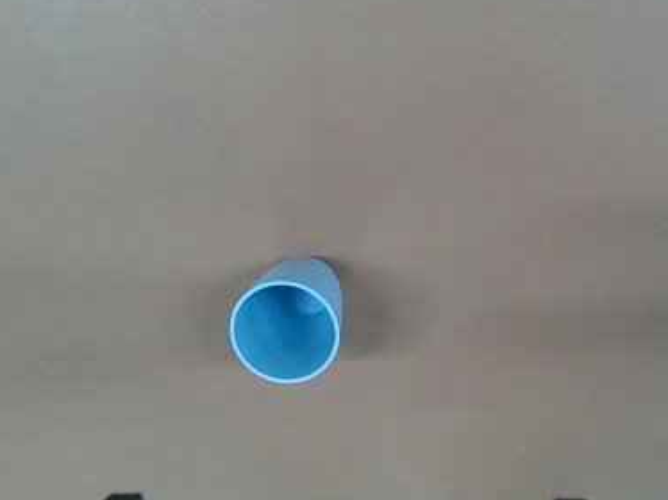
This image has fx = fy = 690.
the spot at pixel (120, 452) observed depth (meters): 0.664
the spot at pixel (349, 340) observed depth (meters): 0.609
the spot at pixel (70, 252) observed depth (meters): 0.612
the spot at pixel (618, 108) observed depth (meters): 0.530
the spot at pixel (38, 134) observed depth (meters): 0.585
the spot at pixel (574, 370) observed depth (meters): 0.596
